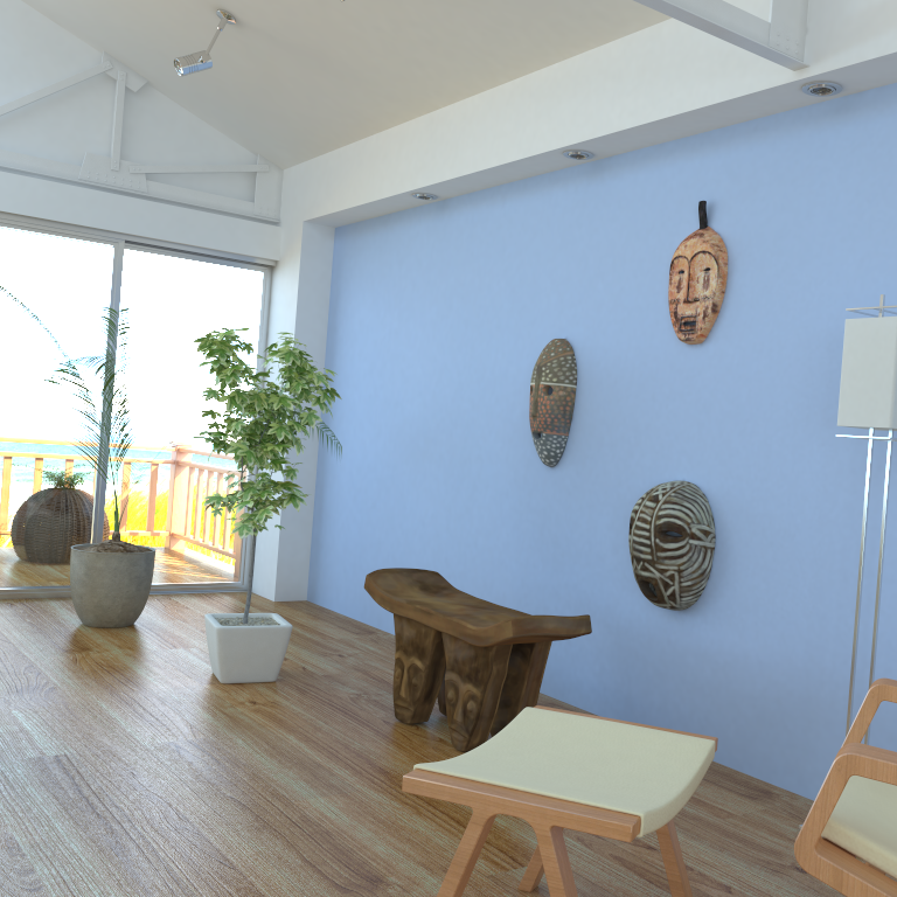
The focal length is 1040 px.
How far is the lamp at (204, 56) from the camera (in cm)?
472.6
